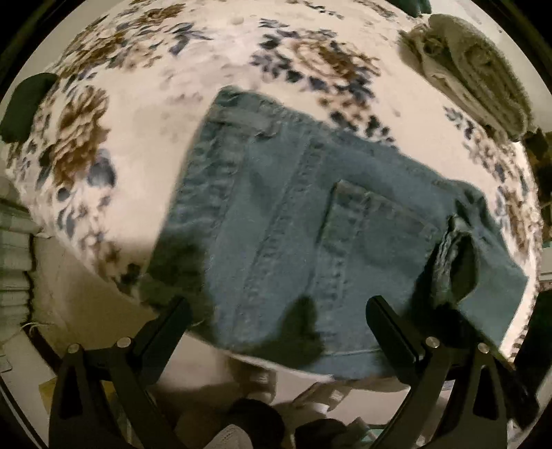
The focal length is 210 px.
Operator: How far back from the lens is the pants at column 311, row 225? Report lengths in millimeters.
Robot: 144 millimeters
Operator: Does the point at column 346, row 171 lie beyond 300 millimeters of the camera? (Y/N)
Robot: N
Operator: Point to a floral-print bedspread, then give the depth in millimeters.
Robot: column 145, row 114, 149 millimeters
